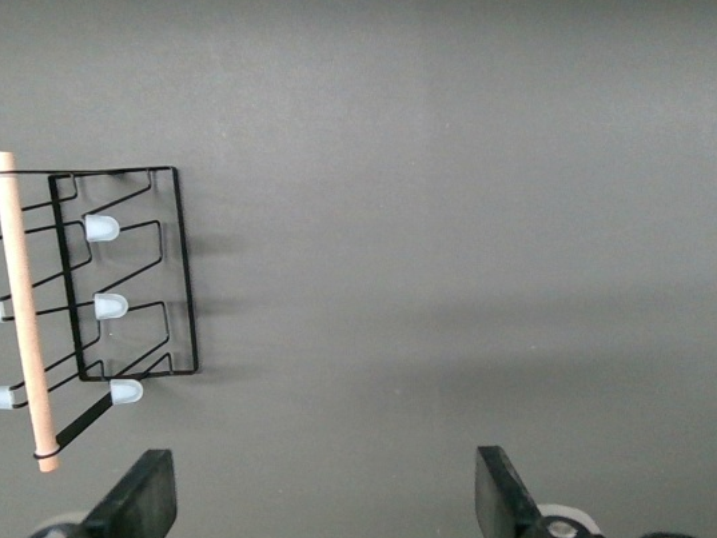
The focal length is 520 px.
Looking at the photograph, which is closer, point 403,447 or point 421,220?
point 421,220

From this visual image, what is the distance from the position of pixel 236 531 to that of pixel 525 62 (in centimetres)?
61.3

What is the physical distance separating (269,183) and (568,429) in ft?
1.415

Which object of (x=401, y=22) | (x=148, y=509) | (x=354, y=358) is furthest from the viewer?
(x=354, y=358)

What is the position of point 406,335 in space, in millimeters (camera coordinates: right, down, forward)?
(53, 73, 566)

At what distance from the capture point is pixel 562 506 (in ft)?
1.957

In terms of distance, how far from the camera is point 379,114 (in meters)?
0.531

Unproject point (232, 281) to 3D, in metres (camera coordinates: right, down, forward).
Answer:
(-0.135, 0.013, 0.558)

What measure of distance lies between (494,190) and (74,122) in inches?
17.31

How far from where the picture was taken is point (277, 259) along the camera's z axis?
1.817 ft

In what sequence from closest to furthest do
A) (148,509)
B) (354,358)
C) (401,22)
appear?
(148,509)
(401,22)
(354,358)

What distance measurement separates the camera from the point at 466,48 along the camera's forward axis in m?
0.521

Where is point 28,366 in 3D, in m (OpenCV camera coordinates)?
(-0.254, 0.075, 0.393)

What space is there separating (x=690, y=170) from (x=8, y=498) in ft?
2.791

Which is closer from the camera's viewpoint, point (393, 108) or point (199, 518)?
point (393, 108)

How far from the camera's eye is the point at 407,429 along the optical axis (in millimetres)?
583

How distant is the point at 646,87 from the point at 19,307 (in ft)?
1.982

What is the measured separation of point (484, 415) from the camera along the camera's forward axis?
0.580 metres

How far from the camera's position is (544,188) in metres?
0.542

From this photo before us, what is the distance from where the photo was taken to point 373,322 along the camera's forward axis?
0.564 meters

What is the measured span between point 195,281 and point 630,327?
47.8cm

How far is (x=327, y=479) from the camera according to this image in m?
0.593

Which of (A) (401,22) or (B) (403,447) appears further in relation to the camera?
(B) (403,447)
